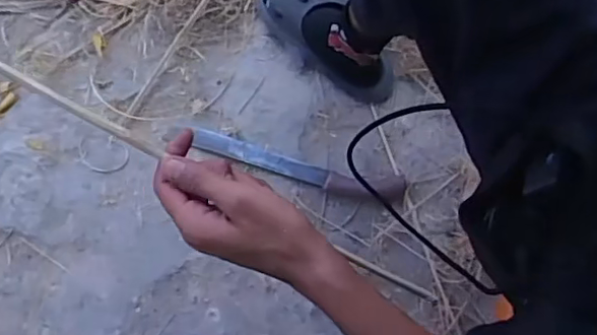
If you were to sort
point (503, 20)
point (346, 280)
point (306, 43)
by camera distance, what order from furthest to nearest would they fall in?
point (306, 43) > point (503, 20) > point (346, 280)

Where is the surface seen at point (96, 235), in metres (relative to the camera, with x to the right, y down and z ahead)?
(-0.345, 0.116, 1.020)

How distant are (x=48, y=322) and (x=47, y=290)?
5.2 centimetres

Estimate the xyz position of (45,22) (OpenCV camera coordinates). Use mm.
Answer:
(-478, -273, 1124)

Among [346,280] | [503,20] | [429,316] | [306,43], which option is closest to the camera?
[346,280]

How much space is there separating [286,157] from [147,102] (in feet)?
0.898

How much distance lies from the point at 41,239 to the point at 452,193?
2.330 feet

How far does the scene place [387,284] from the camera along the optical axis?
0.987m

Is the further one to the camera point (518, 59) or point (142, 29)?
point (142, 29)

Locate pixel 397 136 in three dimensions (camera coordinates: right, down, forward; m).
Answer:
(0.174, -0.055, 1.050)

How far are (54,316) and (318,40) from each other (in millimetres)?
654

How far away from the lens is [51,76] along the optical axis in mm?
1097

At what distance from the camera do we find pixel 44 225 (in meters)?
1.033

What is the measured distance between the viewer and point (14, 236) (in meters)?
1.035

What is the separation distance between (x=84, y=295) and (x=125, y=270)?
0.079 m

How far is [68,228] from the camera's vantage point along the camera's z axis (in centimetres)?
102.7

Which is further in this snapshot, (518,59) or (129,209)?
(129,209)

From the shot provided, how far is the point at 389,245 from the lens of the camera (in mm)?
1013

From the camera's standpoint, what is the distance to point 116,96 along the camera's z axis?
42.41 inches

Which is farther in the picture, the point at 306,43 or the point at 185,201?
the point at 306,43

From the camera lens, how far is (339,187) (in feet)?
3.326

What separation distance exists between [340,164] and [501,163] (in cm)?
52.7

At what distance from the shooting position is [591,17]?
1.825 feet
